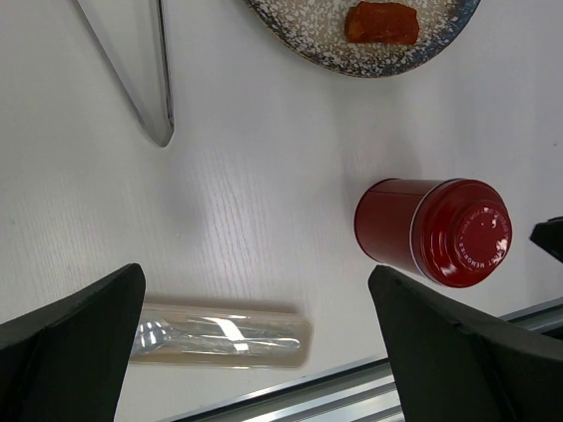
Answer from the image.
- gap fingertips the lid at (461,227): 19 cm
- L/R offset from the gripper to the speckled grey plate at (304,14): 3 cm right
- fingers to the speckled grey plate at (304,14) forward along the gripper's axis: 27 cm
